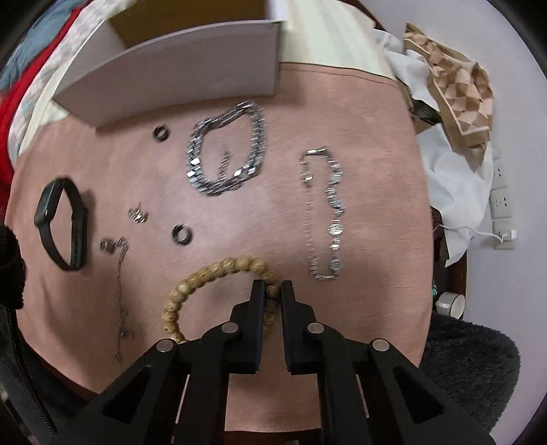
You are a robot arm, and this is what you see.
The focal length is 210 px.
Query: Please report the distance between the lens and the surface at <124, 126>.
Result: 13.9 cm.
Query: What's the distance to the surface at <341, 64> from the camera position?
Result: 14.8 cm.
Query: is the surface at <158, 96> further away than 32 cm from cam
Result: No.
